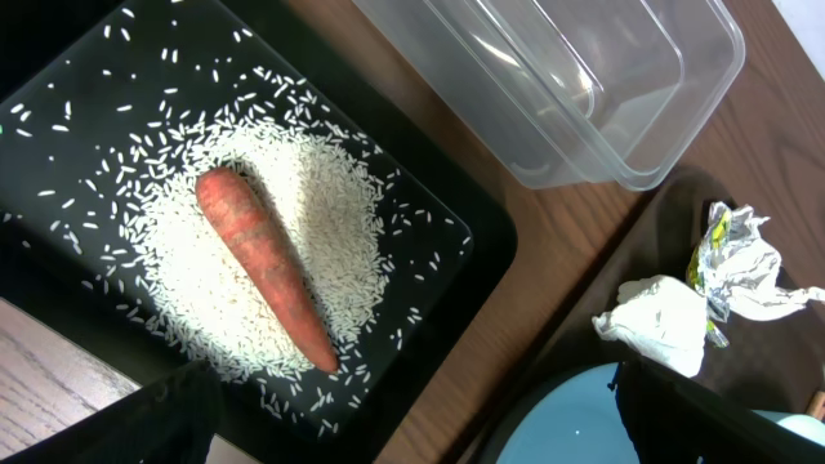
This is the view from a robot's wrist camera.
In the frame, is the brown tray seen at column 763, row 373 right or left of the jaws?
right
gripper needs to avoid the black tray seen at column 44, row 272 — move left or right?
right
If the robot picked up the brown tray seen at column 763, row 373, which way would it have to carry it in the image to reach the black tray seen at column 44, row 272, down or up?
up
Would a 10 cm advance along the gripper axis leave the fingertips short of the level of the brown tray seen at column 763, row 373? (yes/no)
yes
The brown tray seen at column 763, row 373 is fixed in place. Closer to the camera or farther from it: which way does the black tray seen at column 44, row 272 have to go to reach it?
farther
